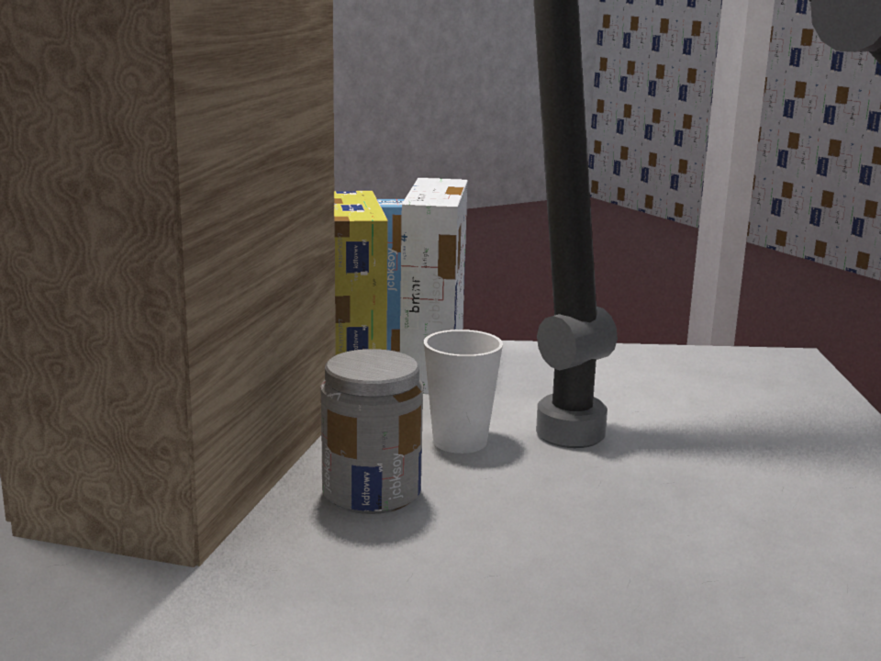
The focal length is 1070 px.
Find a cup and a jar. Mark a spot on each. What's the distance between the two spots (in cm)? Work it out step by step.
Cup: at (462, 387), depth ≈ 101.7 cm
Jar: at (372, 431), depth ≈ 89.5 cm
Difference in the image plane ≈ 8.3 cm
Depth difference = 101.7 - 89.5 = 12.2 cm
Straight-line distance = √(difference in the image plane² + depth difference²) = √(8.3² + 12.2²) = 14.8 cm
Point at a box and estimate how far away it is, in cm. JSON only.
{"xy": [431, 263], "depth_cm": 114.4}
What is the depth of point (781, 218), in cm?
448.9
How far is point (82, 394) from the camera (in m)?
0.81
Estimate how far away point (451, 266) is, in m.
1.14
